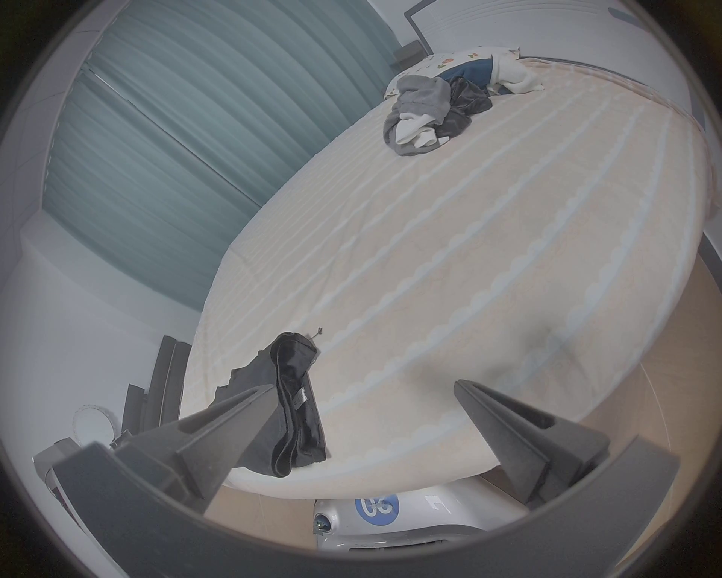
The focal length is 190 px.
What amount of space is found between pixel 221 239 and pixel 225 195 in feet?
1.446

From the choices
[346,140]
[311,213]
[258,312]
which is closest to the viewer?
[258,312]

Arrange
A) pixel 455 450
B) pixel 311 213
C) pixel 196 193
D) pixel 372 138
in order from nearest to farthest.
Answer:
pixel 455 450, pixel 311 213, pixel 372 138, pixel 196 193

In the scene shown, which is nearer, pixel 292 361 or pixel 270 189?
pixel 292 361

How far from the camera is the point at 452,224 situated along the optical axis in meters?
0.239

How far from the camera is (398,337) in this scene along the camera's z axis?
21.4cm

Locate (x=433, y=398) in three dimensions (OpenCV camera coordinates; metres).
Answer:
(0.067, 0.101, 0.161)

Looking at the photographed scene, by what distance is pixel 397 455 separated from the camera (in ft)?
0.497

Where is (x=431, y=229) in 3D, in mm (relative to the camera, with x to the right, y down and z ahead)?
(98, -83, 256)

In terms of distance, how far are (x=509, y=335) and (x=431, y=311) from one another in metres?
0.082

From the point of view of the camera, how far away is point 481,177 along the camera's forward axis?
0.243 metres

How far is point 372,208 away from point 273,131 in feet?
4.611

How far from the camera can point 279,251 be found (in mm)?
546

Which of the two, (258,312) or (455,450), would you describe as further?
(258,312)

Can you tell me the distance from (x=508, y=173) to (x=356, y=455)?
0.412 metres

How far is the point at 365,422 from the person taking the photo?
0.608 ft

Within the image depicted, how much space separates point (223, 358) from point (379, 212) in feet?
1.827

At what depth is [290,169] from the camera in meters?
1.347

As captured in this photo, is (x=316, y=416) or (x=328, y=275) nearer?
(x=316, y=416)

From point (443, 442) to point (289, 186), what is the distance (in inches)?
48.26

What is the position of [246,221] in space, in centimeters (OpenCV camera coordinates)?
(-102.1, -60.9, 153.8)

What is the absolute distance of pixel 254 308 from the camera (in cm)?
47.5

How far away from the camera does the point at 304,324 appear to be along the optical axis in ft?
1.050
